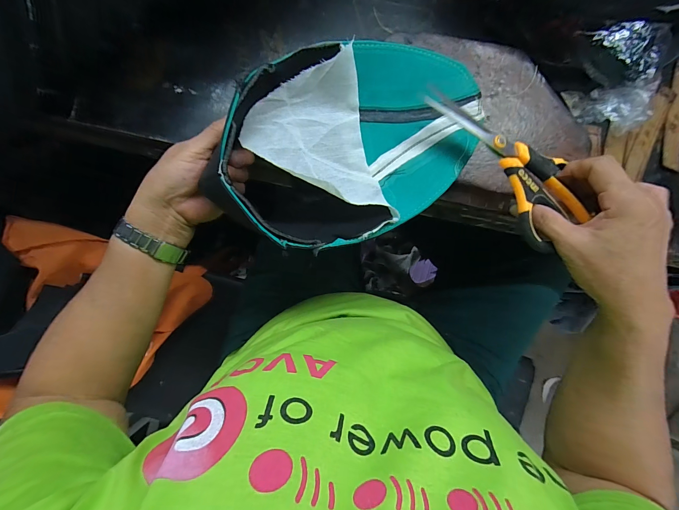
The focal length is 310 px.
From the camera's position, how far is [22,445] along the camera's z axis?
0.205m

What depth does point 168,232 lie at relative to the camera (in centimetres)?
29.0

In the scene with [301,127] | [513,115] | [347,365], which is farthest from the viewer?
[513,115]

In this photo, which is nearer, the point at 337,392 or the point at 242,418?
the point at 242,418

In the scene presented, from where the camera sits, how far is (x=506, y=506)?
167mm

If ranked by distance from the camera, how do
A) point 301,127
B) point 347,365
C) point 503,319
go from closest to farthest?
point 347,365, point 301,127, point 503,319

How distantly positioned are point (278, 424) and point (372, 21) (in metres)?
0.407

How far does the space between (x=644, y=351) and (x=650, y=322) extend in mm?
24

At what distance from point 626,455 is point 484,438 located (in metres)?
0.162

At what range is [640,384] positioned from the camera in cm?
25.4

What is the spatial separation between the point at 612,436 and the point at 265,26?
52.0cm

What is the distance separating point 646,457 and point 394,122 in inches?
14.38

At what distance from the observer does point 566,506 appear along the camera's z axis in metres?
0.177

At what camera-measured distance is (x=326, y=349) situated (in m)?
0.260

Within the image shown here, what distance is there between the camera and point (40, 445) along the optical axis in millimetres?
204

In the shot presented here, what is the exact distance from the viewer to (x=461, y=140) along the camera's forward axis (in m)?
0.308

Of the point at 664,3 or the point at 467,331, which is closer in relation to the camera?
the point at 664,3

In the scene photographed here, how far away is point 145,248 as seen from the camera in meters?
0.283

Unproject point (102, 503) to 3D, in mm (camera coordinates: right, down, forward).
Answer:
(-121, 127, 157)

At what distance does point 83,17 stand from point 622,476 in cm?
60.3

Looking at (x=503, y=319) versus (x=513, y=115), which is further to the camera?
(x=503, y=319)

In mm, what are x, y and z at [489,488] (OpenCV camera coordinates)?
(85, 132, 174)

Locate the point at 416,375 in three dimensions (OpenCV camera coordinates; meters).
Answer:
(0.062, 0.097, 0.249)
